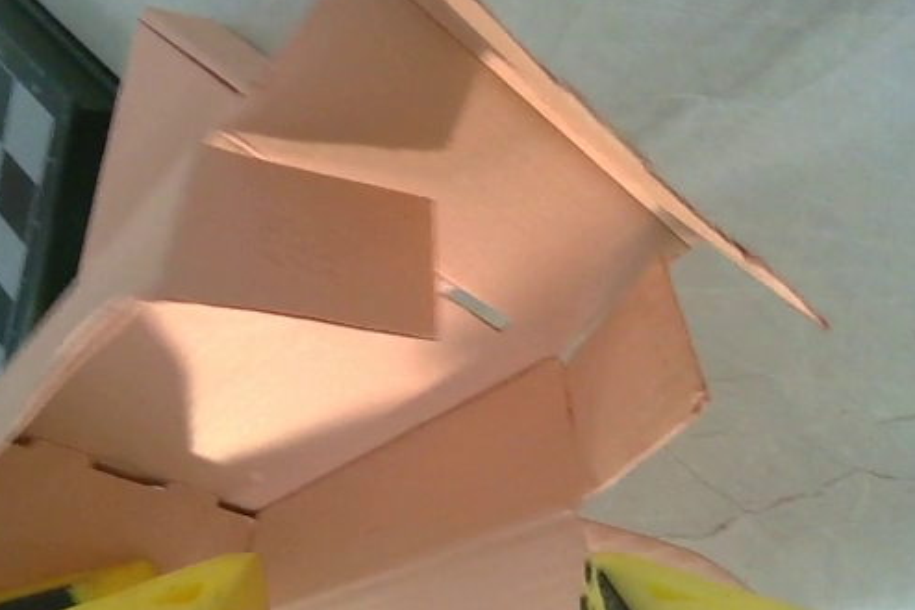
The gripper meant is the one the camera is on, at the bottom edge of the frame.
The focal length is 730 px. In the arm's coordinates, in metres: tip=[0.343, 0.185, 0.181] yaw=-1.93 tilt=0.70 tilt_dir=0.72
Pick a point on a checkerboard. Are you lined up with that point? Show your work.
Checkerboard: pixel (8, 101)
Spot straight below the gripper: (633, 440)
Offset right in the picture ~ -0.359 m
Offset up in the picture ~ 0.110 m
Picture right, in the arm's axes = (cos(yaw), sin(yaw)) = (cos(-1.93), sin(-1.93)) = (-0.352, -0.936)
Picture up, in the arm's axes = (-sin(yaw), cos(yaw)) = (0.936, -0.352)
Move = offset right * picture right + offset up * picture up = -0.359 * (-0.352, -0.936) + 0.110 * (0.936, -0.352) = (0.229, 0.297) m
Goal = tip + move = (0.343, 0.185) + (0.229, 0.297) = (0.572, 0.482) m
Length of the move = sqrt(0.229**2 + 0.297**2) = 0.375 m
Lined up (within 0.02 m)? 0.375 >= 0.02, so no
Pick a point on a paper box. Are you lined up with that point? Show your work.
Paper box: pixel (363, 393)
Spot straight below the gripper: (633, 440)
Offset right in the picture ~ -0.078 m
Offset up in the picture ~ -0.003 m
Picture right, in the arm's axes = (cos(yaw), sin(yaw)) = (cos(-1.93), sin(-1.93)) = (-0.352, -0.936)
Picture up, in the arm's axes = (-sin(yaw), cos(yaw)) = (0.936, -0.352)
Move = offset right * picture right + offset up * picture up = -0.078 * (-0.352, -0.936) + (-0.003) * (0.936, -0.352) = (0.025, 0.074) m
Goal = tip + move = (0.343, 0.185) + (0.025, 0.074) = (0.368, 0.259) m
Length of the move = sqrt(0.025**2 + 0.074**2) = 0.078 m
Lined up (within 0.02 m)? 0.078 >= 0.02, so no
